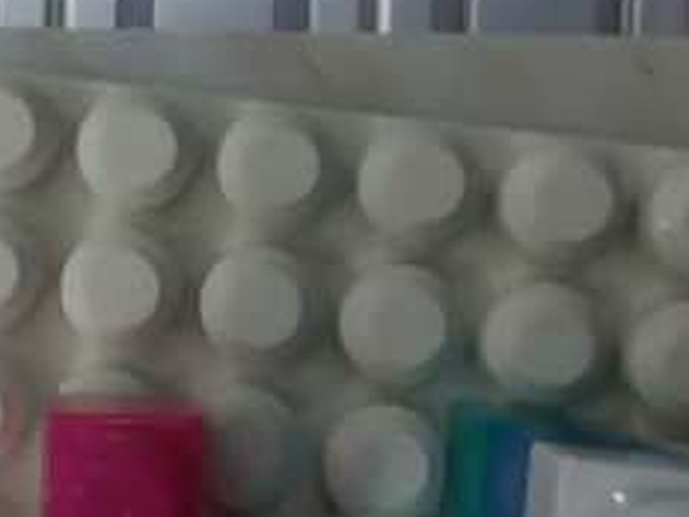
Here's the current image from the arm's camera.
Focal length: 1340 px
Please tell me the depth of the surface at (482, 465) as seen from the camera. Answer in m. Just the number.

0.285

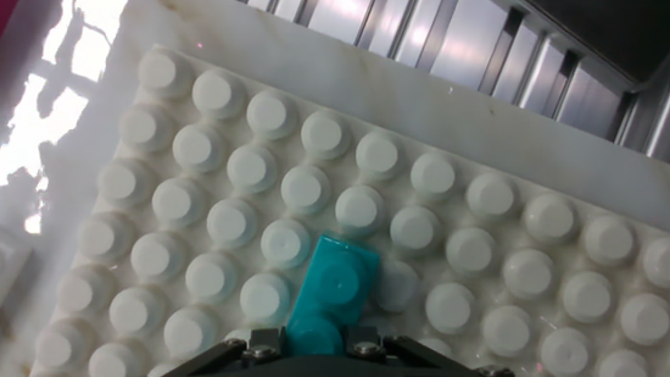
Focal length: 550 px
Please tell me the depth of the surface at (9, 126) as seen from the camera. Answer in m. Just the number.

0.336

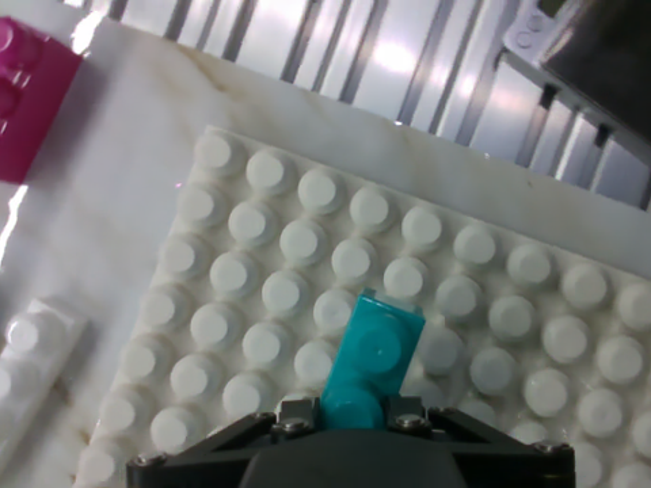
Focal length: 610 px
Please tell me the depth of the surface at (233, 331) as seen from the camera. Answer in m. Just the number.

0.355

